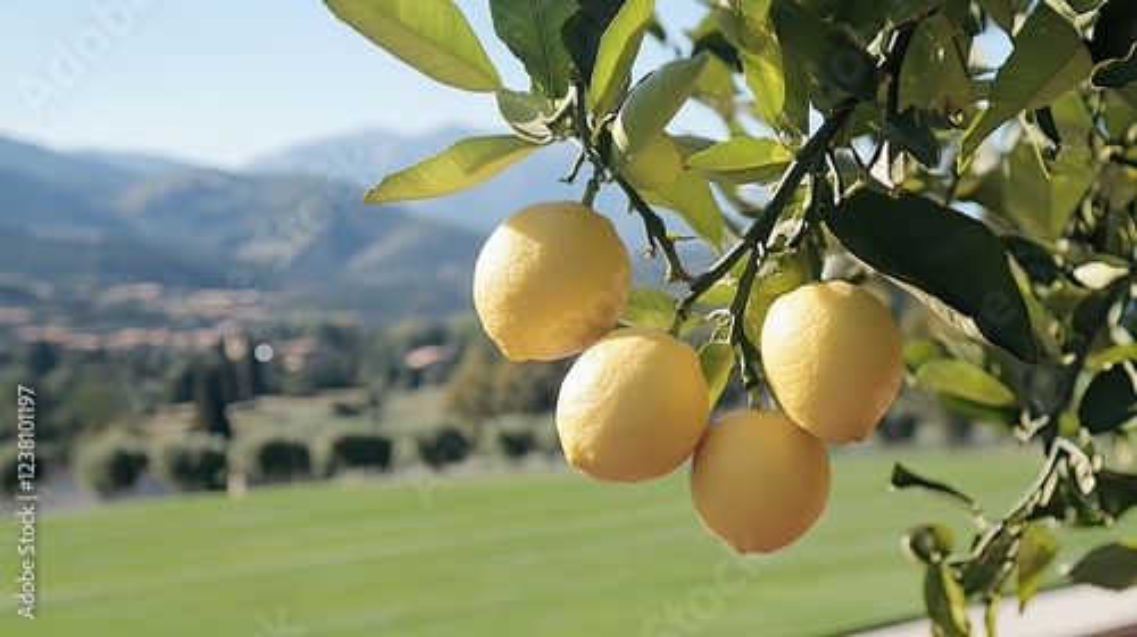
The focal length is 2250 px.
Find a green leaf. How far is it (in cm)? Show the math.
Pixel: (940, 262)
Edge pixels: (847, 199), (1038, 344)
Apparent size = √((1038 − 847)² + (344 − 199)²) = 240 px
Physical size ≈ 10.7 cm
Depth = focal length × physical size ÷ apparent size = 2250 × 10.7 ÷ 240 = 100.3 cm
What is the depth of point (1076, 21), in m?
1.014
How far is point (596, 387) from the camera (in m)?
1.010
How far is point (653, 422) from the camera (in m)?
1.008
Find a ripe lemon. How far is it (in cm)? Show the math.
Pixel: (833, 358)
Edge pixels: (810, 283), (856, 440)
Apparent size = √((856 − 810)² + (440 − 283)²) = 164 px
Physical size ≈ 7.3 cm
Depth = focal length × physical size ÷ apparent size = 2250 × 7.3 ÷ 164 = 100.2 cm
